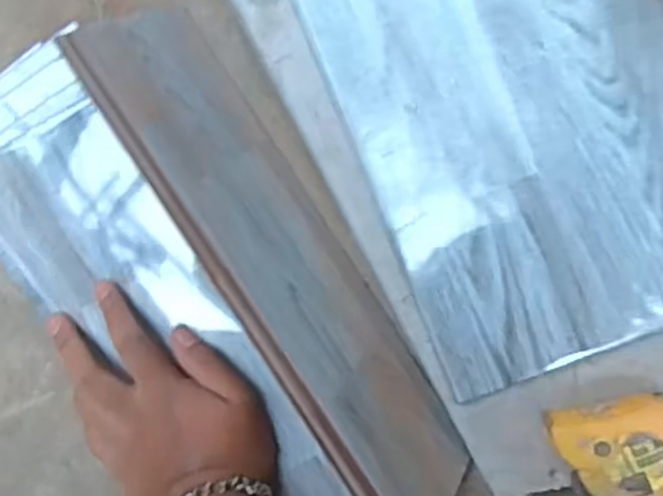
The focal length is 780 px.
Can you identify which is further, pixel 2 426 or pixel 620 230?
pixel 2 426

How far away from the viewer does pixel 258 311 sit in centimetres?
48.3

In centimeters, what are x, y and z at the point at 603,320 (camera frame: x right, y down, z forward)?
(16.8, 4.4, 51.6)

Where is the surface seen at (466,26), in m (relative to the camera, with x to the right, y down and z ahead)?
(0.082, -0.136, 0.488)

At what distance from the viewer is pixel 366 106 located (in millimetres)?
492

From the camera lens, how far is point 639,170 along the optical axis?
50.5cm

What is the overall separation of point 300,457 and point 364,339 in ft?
0.300

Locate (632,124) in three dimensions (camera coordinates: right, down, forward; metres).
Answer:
(0.181, -0.076, 0.502)

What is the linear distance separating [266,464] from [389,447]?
82 mm

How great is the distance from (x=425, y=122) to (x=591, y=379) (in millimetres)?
195

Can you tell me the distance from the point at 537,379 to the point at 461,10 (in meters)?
0.237

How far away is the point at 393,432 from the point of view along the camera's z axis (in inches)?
21.36

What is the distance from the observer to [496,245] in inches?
19.87

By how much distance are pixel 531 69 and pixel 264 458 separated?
11.75 inches

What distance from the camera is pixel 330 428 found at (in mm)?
498

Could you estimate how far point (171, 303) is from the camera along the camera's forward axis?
1.705 ft

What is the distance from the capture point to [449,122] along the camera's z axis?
1.627 feet

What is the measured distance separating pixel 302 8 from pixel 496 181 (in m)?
0.162

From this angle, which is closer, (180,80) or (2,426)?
(180,80)

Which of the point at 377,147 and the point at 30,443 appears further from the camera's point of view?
the point at 30,443

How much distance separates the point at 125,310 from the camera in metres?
0.497
